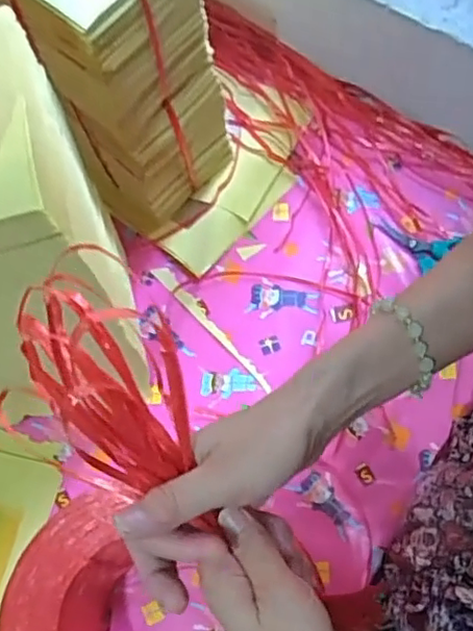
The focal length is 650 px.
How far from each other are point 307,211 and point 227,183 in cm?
9.3

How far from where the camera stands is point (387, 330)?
35.3cm

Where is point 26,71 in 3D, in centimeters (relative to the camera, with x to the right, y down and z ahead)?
(-14.4, -16.5, 53.4)

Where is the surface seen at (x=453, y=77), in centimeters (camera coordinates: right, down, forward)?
(21.9, -22.6, 68.3)

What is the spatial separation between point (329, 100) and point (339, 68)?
0.113ft

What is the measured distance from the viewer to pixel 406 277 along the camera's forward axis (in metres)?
0.69

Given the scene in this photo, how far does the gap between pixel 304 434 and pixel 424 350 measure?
0.288 ft

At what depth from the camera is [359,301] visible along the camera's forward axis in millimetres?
705

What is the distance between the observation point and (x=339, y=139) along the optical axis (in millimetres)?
777

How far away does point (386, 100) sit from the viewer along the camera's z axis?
30.33 inches

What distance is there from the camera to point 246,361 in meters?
0.70

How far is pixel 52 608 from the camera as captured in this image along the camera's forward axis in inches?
20.46

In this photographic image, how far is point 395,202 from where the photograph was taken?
0.74m

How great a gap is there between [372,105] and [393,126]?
0.03 metres

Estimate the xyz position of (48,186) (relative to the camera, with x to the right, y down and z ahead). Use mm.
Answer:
(-122, -79, 481)

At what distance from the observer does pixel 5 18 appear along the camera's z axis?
0.52 metres

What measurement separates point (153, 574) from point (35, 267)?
25.9cm

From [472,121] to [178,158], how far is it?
0.31m
